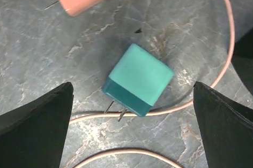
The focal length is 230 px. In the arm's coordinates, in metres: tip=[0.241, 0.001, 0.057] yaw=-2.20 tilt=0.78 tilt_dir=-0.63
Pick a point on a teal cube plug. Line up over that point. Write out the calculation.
Teal cube plug: at (140, 77)
Spot straight below the gripper: (133, 81)
Error right in the image: about 0.005 m
Error up in the image: about 0.002 m
Image right, in the arm's axes = (cos(yaw), sin(yaw)) = (cos(-2.20), sin(-2.20)) = (-0.589, -0.808)
Image up, in the arm's axes = (-sin(yaw), cos(yaw)) = (0.808, -0.589)
Move = error right * image right + error up * image up = 0.005 * (-0.589, -0.808) + 0.002 * (0.808, -0.589) = (-0.001, -0.005) m
Goal = tip + move = (0.241, 0.001) + (-0.001, -0.005) = (0.240, -0.004) m
Length of the move = sqrt((-0.001)^2 + (-0.005)^2) = 0.005 m
Lined up before moving (within 0.02 m)? 0.005 < 0.02, so yes
